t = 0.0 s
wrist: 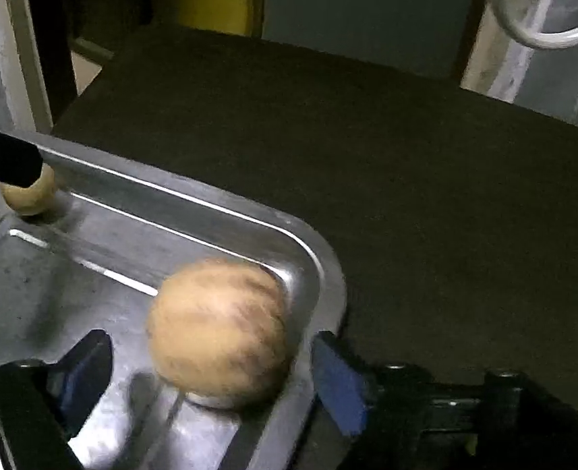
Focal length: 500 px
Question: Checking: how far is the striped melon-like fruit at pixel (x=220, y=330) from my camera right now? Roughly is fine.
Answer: About 14cm.

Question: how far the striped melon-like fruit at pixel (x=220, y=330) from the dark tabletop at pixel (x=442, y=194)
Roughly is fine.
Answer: About 17cm.

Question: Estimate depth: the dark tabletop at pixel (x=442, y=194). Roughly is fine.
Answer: About 27cm.

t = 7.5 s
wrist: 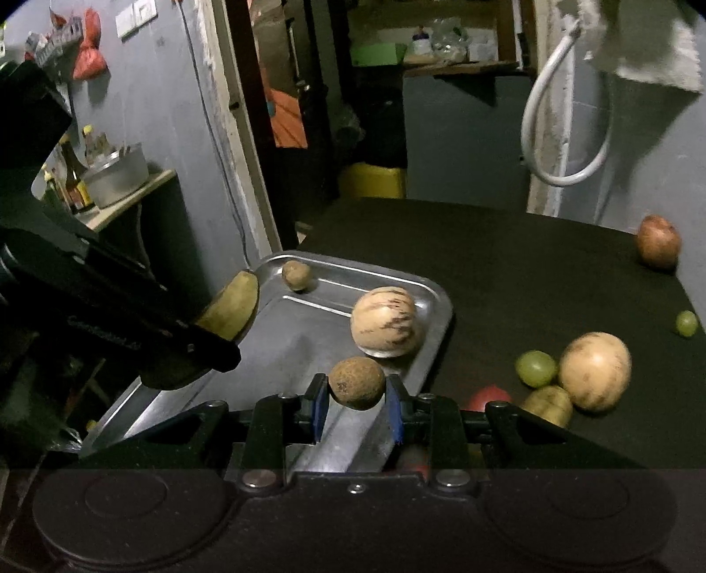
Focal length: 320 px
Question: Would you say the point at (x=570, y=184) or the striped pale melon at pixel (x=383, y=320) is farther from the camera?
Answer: The point at (x=570, y=184).

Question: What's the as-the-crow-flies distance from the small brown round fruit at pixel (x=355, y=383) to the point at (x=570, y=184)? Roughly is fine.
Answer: About 55cm.

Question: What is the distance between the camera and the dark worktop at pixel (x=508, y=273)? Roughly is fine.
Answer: About 30cm.

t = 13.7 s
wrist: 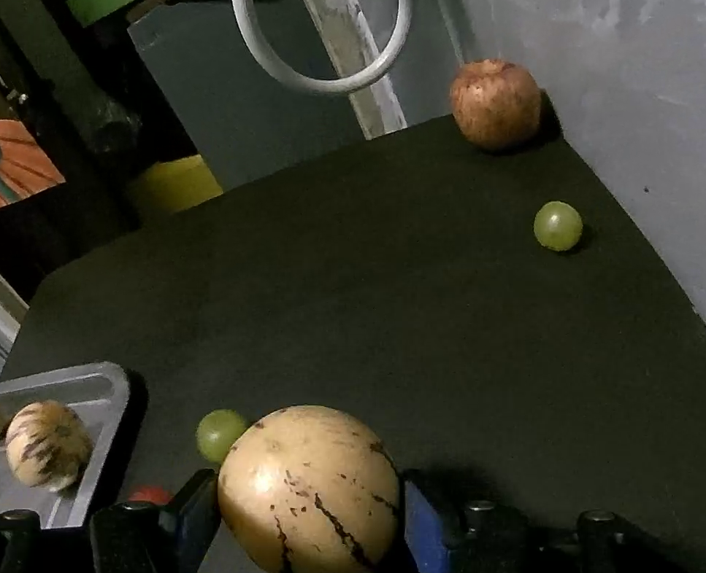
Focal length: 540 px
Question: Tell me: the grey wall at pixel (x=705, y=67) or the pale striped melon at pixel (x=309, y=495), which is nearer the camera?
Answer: The pale striped melon.

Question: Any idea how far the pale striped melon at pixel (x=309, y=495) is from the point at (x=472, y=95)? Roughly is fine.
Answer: About 29cm.

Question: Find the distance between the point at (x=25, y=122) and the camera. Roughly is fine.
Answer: About 130cm.

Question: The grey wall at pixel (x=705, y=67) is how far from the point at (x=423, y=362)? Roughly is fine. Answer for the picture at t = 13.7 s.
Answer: About 18cm.

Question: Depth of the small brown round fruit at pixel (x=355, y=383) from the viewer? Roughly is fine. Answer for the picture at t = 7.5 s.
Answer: About 13cm.

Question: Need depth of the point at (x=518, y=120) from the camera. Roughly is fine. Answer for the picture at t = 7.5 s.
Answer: About 80cm.

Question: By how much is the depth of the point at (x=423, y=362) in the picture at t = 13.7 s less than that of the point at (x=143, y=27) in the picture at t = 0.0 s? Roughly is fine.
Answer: 9cm.

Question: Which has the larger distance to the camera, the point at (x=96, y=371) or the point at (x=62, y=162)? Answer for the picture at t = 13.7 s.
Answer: The point at (x=62, y=162).

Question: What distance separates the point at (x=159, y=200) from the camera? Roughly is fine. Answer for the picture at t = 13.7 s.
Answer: About 165cm.

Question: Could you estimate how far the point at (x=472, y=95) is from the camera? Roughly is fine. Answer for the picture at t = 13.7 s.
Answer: About 33cm.

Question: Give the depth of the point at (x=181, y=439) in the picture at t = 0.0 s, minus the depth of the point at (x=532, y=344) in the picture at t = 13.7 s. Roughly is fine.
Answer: -7cm.

